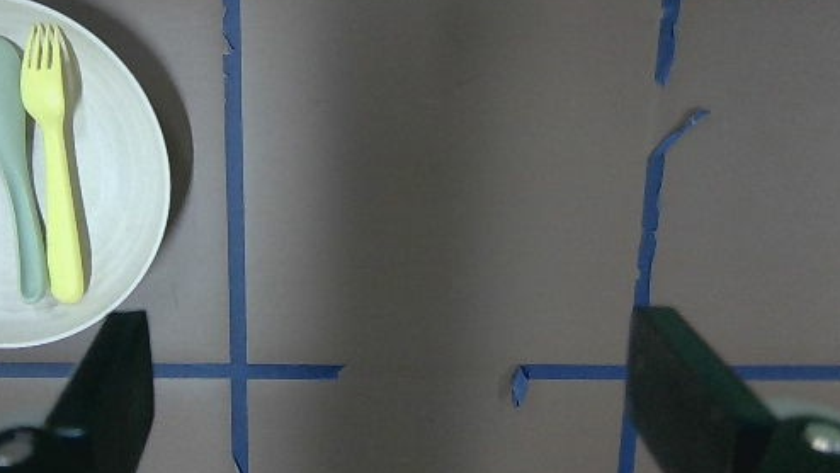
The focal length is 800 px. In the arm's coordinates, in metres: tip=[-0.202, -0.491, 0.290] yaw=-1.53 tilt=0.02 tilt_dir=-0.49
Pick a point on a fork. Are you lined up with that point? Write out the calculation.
Fork: pixel (41, 63)
Where the gripper would land: (357, 106)
Offset right in the image ~ -0.169 m
Offset up in the image ~ 0.029 m
Image right, in the arm's axes = (cos(yaw), sin(yaw)) = (cos(-1.53), sin(-1.53)) = (0.041, -0.999)
Image up, in the arm's axes = (-sin(yaw), cos(yaw)) = (0.999, 0.041)
Move = offset right * image right + offset up * image up = -0.169 * (0.041, -0.999) + 0.029 * (0.999, 0.041) = (0.022, 0.170) m
New position = tip + move = (-0.202, -0.491) + (0.022, 0.170) = (-0.180, -0.321) m
Length of the move = sqrt(0.022**2 + 0.170**2) = 0.171 m
Lined up (within 0.02 m)? 0.171 >= 0.02, so no
